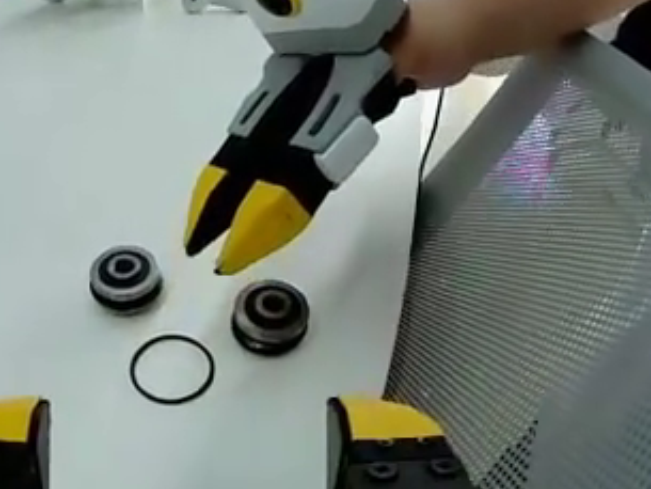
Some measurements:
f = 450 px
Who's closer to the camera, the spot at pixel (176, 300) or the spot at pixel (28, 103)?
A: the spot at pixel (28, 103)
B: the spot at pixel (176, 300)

B

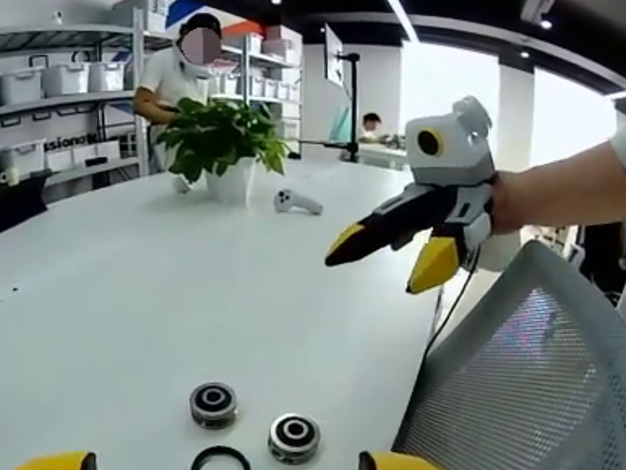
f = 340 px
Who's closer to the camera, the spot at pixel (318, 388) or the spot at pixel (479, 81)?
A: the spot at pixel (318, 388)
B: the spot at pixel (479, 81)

A

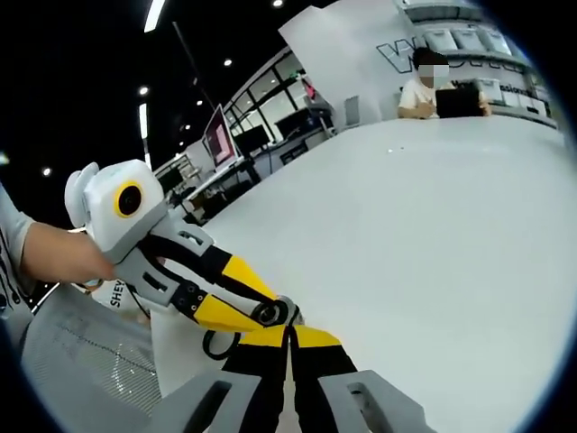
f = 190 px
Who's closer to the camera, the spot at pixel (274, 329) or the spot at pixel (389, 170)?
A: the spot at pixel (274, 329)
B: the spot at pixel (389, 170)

A

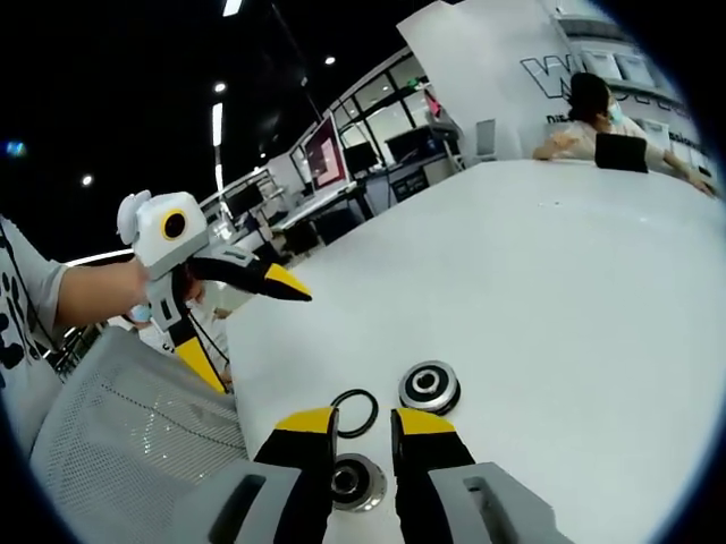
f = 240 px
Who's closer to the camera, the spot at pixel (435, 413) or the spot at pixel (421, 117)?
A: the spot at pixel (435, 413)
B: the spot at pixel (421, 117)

A

